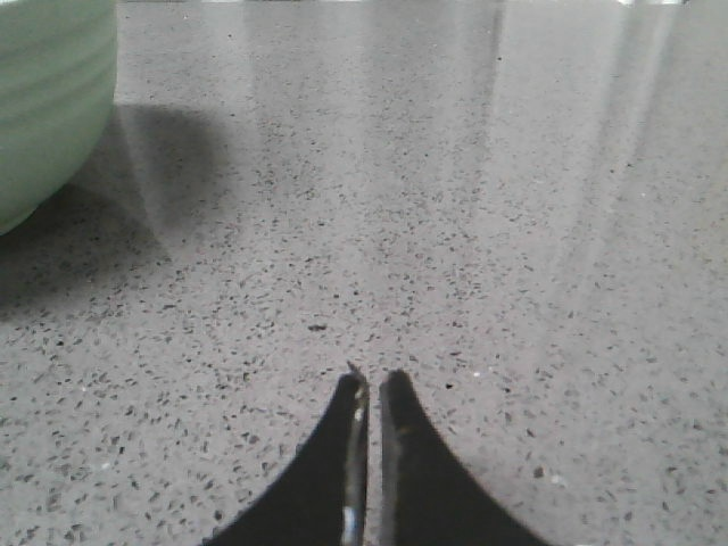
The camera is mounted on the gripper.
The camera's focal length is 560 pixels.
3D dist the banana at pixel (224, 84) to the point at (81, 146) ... Not found
